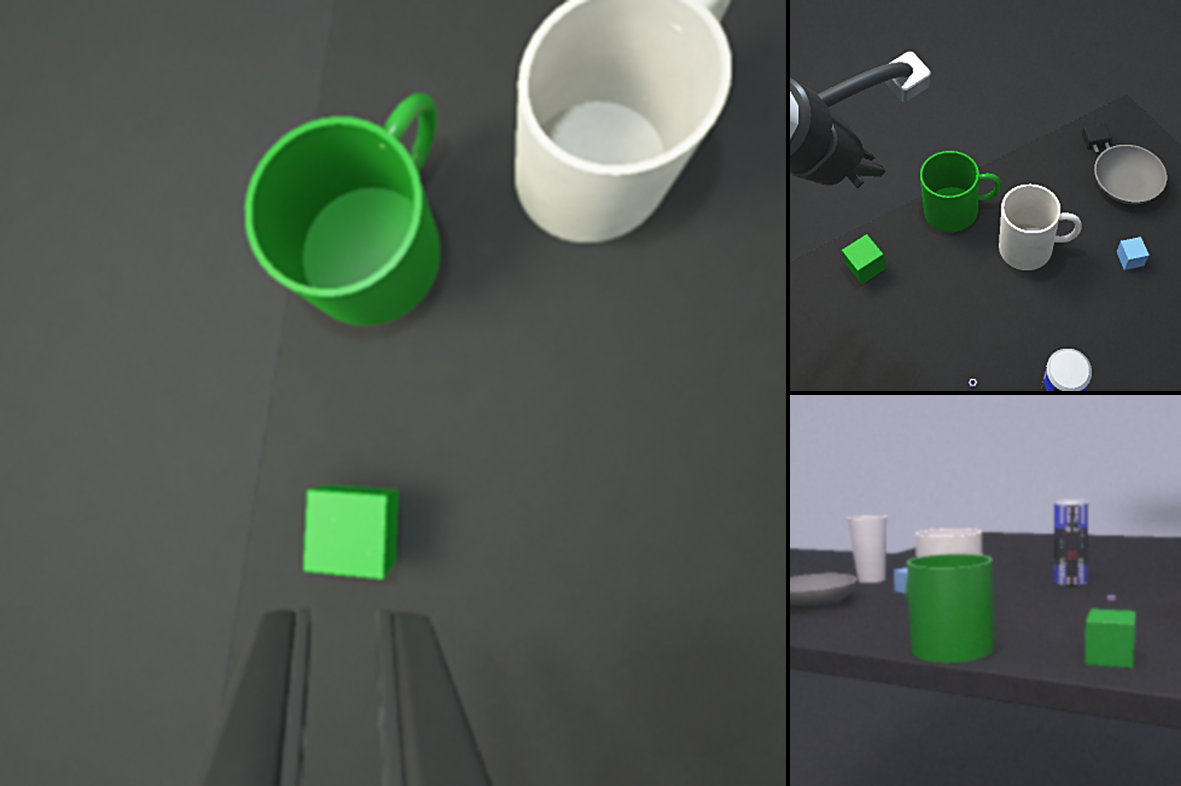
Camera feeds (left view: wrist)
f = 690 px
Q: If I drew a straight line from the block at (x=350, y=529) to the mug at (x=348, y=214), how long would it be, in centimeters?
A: About 19.3 cm, straight-line.
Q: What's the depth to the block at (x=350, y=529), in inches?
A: The camera is 14.7 in from the block at (x=350, y=529).
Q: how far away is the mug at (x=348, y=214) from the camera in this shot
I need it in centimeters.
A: 42.6 cm.
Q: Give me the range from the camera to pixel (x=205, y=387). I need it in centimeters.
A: I'd estimate 123.5 cm.
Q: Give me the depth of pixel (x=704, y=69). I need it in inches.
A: The depth is 12.4 in.
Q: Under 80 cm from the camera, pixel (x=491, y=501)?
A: yes
